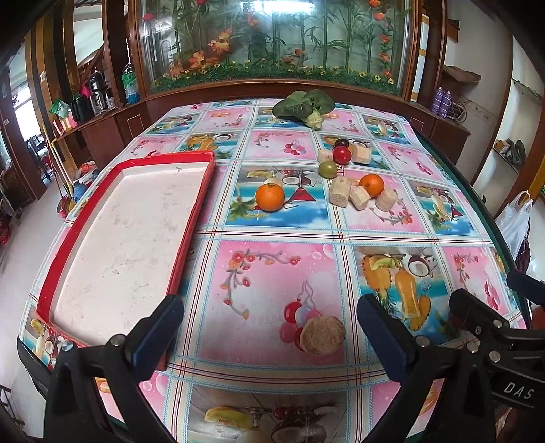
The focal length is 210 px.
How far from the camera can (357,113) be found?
48.0 cm

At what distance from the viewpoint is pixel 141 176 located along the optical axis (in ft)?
1.02

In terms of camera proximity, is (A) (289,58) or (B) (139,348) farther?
(A) (289,58)

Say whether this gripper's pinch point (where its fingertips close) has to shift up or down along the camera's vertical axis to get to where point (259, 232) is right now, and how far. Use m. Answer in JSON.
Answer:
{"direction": "up", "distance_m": 0.037}

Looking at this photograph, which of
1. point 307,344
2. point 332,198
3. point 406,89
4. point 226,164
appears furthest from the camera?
point 406,89

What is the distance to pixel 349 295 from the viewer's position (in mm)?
181

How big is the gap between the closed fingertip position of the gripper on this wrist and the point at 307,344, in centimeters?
5.0

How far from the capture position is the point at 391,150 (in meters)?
0.38

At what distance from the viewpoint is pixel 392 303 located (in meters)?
0.17

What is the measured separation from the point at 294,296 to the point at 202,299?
3.31 inches

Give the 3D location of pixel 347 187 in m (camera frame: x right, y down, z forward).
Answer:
(0.098, -0.059, 0.246)

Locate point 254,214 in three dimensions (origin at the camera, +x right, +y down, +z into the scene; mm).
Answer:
(-18, -25, 250)

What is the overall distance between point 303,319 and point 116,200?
0.32 meters

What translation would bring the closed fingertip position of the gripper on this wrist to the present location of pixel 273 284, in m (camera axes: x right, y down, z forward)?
(0.004, 0.011, 0.060)

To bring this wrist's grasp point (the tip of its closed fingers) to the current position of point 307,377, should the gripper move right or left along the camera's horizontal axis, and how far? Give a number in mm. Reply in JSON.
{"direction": "right", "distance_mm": 30}

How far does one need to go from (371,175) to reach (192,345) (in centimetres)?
28.7

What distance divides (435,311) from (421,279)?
42mm

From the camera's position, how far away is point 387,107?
3.360 feet

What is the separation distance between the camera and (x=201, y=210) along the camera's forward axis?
254mm

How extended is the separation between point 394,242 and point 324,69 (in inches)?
50.93

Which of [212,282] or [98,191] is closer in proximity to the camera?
[212,282]

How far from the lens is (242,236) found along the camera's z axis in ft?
0.75

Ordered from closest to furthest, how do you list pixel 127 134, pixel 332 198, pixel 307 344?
1. pixel 307 344
2. pixel 332 198
3. pixel 127 134

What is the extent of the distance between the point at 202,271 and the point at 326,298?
0.12 meters

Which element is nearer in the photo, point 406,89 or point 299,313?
point 299,313

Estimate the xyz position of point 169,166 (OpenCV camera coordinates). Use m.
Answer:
(-0.168, -0.114, 0.310)

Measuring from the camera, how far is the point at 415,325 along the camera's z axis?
154 mm
